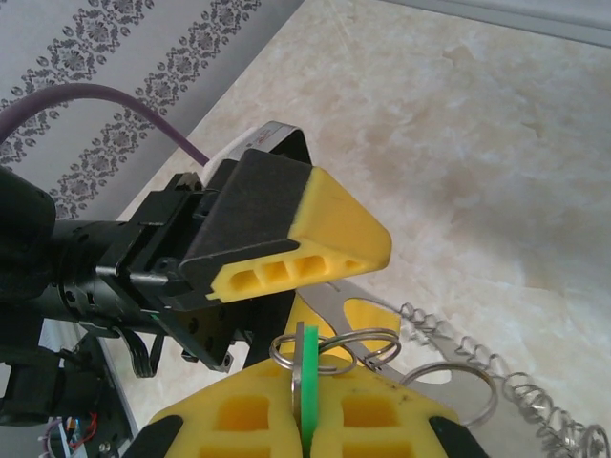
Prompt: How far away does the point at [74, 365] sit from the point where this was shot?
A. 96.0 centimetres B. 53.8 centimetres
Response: B.

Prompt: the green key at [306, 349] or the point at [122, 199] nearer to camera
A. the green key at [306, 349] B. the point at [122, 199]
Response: A.

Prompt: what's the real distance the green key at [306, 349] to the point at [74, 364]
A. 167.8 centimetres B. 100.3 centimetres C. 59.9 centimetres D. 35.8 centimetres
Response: C.

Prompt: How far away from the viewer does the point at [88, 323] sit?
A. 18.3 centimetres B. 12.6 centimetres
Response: A.

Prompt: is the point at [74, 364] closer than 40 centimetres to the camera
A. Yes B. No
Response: B.

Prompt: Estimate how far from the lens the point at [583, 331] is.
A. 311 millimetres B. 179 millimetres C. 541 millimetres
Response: A.

